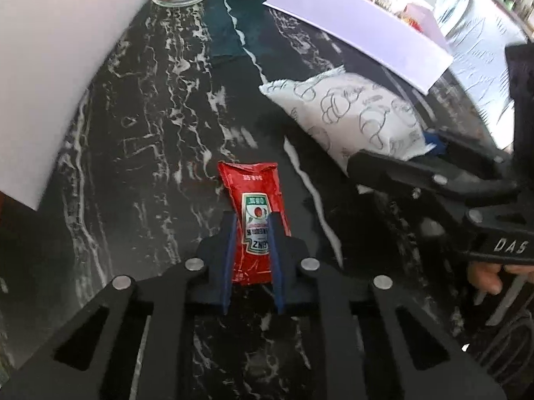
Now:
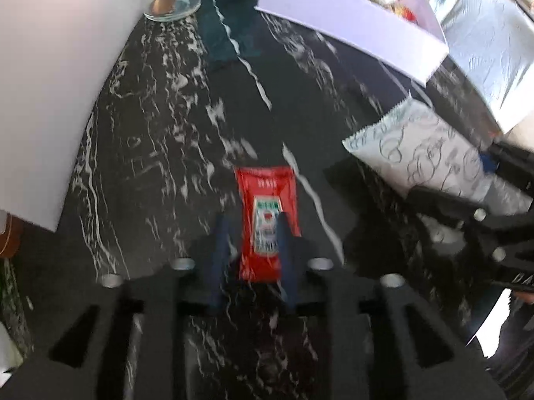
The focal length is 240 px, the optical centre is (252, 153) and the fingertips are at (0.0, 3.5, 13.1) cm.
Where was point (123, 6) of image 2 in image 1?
out of view
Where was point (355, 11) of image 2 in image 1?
[363, 14]
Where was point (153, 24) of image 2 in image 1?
[159, 9]
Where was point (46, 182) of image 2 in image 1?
[33, 157]
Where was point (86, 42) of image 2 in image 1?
[90, 17]
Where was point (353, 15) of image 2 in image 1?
[361, 18]
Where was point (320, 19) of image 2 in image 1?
[328, 20]
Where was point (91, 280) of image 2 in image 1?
[69, 265]
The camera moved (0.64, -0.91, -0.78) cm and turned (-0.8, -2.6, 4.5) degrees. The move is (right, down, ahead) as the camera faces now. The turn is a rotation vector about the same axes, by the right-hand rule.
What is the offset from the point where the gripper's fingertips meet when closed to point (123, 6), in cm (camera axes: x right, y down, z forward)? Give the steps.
In image 1: out of view, so can't triangulate
Estimated depth ≈ 19.3 cm
Right of the camera ≈ -13.8 cm
Down from the camera ≈ -15.8 cm
Offset = (right, down, depth) − fingertips = (-13.8, -15.8, 19.3) − (0.0, 3.5, 13.1) = (-13.8, -19.3, 6.2) cm
Would closing now pinch that exact spot? no
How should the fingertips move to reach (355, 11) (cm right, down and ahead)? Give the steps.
In image 1: (363, 14)
Lens distortion: too large to triangulate
Estimated depth ≈ 19.9 cm
Right of the camera ≈ 10.7 cm
Down from the camera ≈ -14.7 cm
Offset = (right, down, depth) − fingertips = (10.7, -14.7, 19.9) − (0.0, 3.5, 13.1) = (10.7, -18.2, 6.8) cm
Would closing now pinch that exact spot? no
